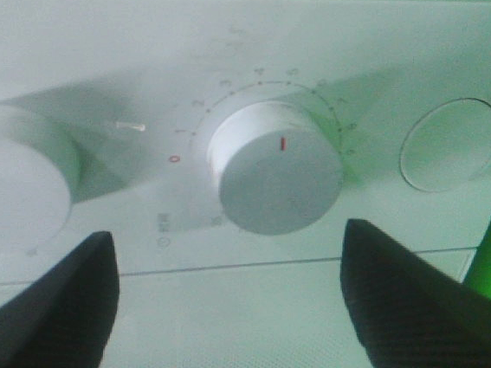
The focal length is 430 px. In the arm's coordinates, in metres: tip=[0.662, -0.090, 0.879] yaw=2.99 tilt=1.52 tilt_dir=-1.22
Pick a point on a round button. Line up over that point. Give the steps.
Round button: at (448, 144)
Where the gripper would land: (219, 255)
Gap right in the image: about 0.016 m
Gap up in the image: about 0.035 m
Image right, in the arm's axes = (cos(yaw), sin(yaw)) = (cos(2.99), sin(2.99)) = (-0.989, 0.151)
Image up, in the arm's axes = (-sin(yaw), cos(yaw)) = (-0.151, -0.989)
Move = gap right * image right + gap up * image up = 0.016 * (-0.989, 0.151) + 0.035 * (-0.151, -0.989) = (-0.021, -0.032) m
Goal = tip + move = (0.662, -0.090) + (-0.021, -0.032) = (0.641, -0.122) m
Length of the move = sqrt((-0.021)^2 + (-0.032)^2) = 0.038 m
Lined up before moving (within 0.02 m)? 0.038 >= 0.02, so no
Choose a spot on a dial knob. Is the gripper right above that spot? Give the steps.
Dial knob: at (274, 168)
Where the gripper would land: (219, 255)
Gap right in the image: about 0.018 m
Gap up in the image: about 0.018 m
Image right, in the arm's axes = (cos(yaw), sin(yaw)) = (cos(2.99), sin(2.99)) = (-0.989, 0.151)
Image up, in the arm's axes = (-sin(yaw), cos(yaw)) = (-0.151, -0.989)
Move = gap right * image right + gap up * image up = 0.018 * (-0.989, 0.151) + 0.018 * (-0.151, -0.989) = (-0.021, -0.015) m
Goal = tip + move = (0.662, -0.090) + (-0.021, -0.015) = (0.641, -0.105) m
Length of the move = sqrt((-0.021)^2 + (-0.015)^2) = 0.026 m
Lined up (within 0.02 m)? 0.026 >= 0.02, so no
